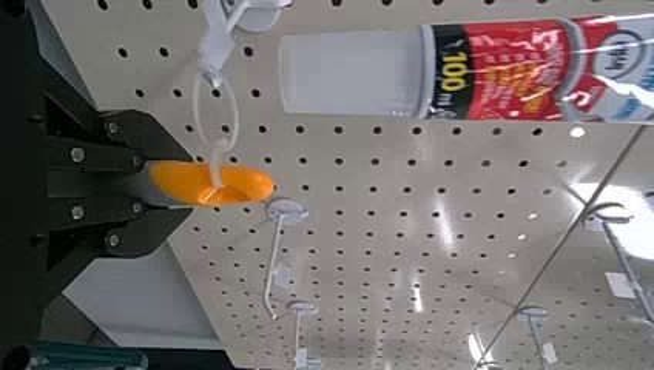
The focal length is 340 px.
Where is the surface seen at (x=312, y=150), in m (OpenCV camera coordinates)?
(-0.013, -0.031, 0.265)

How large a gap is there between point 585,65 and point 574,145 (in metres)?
0.167

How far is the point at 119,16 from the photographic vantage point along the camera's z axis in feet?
0.681

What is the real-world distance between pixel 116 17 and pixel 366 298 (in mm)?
357

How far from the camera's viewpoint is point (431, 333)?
1.493ft

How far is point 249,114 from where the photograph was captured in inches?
9.72

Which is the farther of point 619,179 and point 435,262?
point 435,262

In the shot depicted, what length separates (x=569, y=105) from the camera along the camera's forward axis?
0.409 feet

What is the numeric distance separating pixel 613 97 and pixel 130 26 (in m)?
0.256

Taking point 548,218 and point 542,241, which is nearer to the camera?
point 548,218

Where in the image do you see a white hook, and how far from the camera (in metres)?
(216, 51), 0.139 metres

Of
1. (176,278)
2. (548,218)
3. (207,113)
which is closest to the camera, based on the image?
(207,113)

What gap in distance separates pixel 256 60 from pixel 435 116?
0.139 metres

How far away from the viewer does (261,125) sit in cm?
25.4

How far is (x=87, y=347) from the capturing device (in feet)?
1.021

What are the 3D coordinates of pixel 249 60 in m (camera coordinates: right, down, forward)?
(-0.053, -0.085, 0.221)

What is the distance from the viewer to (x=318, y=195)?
29.5 cm

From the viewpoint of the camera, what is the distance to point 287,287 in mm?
396
